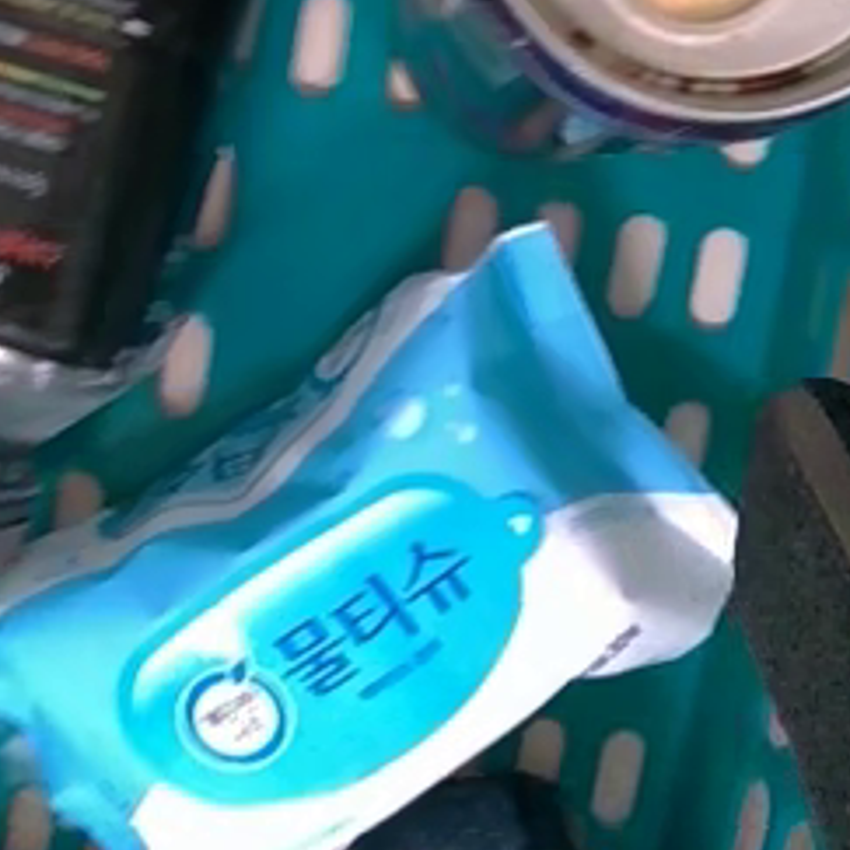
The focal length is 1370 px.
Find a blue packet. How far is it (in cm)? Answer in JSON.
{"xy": [267, 652], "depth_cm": 24.1}
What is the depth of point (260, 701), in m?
0.24
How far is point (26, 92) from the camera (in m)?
0.22
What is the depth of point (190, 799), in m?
0.25
